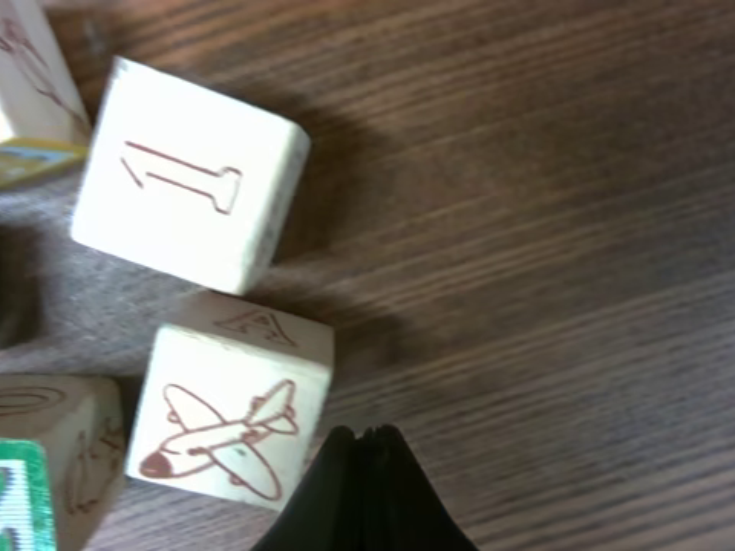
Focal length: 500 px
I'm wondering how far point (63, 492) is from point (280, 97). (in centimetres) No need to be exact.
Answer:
9
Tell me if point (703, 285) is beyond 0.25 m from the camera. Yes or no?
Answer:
No
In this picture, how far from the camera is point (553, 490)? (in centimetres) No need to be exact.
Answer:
13
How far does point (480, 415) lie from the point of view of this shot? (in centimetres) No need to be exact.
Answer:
12
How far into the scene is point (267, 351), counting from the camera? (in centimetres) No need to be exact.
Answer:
9
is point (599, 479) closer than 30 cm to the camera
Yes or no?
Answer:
Yes
